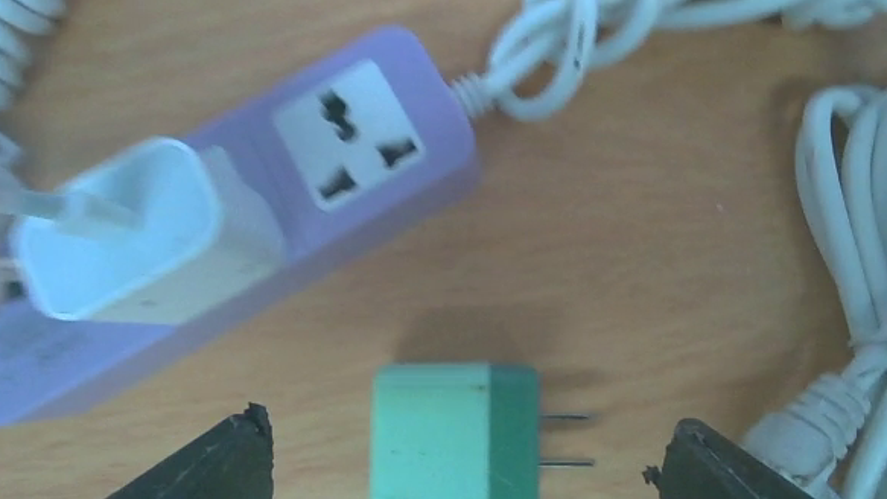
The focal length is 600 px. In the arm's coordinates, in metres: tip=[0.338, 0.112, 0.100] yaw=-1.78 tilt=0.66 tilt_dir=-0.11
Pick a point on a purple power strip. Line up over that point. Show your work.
Purple power strip: pixel (46, 368)
Going straight down, the gripper lands at: (485, 417)
Offset right in the picture ≈ -0.119 m
Offset up in the picture ≈ 0.011 m
Picture right, in the arm's axes = (cos(yaw), sin(yaw)) = (cos(-1.78), sin(-1.78)) = (-0.208, -0.978)
Picture up, in the arm's axes = (-sin(yaw), cos(yaw)) = (0.978, -0.208)
Move = offset right * picture right + offset up * picture up = -0.119 * (-0.208, -0.978) + 0.011 * (0.978, -0.208) = (0.036, 0.114) m
New position = tip + move = (0.338, 0.112) + (0.036, 0.114) = (0.374, 0.226) m
Distance to move = sqrt(0.036^2 + 0.114^2) = 0.120 m
Lined up already (within 0.02 m)? 0.120 >= 0.02, so no
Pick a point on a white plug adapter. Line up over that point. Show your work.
White plug adapter: pixel (198, 239)
Going straight down, the gripper lands at: (485, 417)
Offset right in the picture ≈ -0.056 m
Offset up in the picture ≈ 0.037 m
Picture right, in the arm's axes = (cos(yaw), sin(yaw)) = (cos(-1.78), sin(-1.78)) = (-0.208, -0.978)
Picture up, in the arm's axes = (-sin(yaw), cos(yaw)) = (0.978, -0.208)
Move = offset right * picture right + offset up * picture up = -0.056 * (-0.208, -0.978) + 0.037 * (0.978, -0.208) = (0.048, 0.047) m
New position = tip + move = (0.338, 0.112) + (0.048, 0.047) = (0.386, 0.159) m
Distance to move = sqrt(0.048^2 + 0.047^2) = 0.067 m
Lined up already (within 0.02 m)? 0.067 >= 0.02, so no
